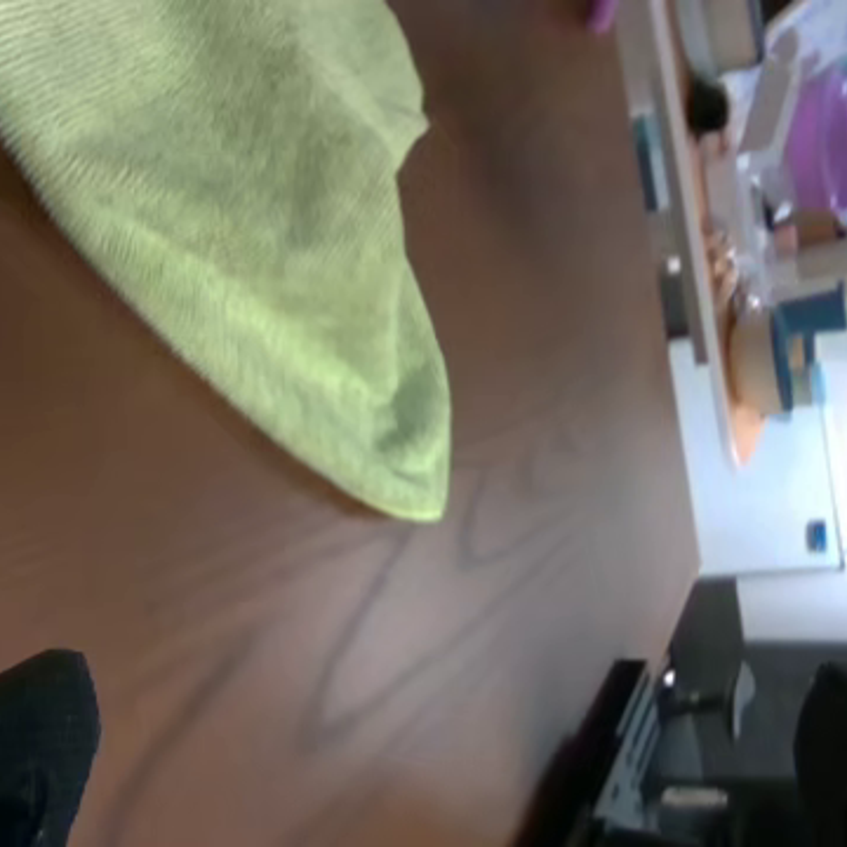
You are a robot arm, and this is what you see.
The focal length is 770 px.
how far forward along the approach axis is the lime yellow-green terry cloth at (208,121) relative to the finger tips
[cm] 20.0 cm
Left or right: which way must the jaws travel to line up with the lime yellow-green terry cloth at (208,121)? left
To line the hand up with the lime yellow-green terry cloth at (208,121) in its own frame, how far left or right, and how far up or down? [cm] left 7.7 cm; up 5.1 cm
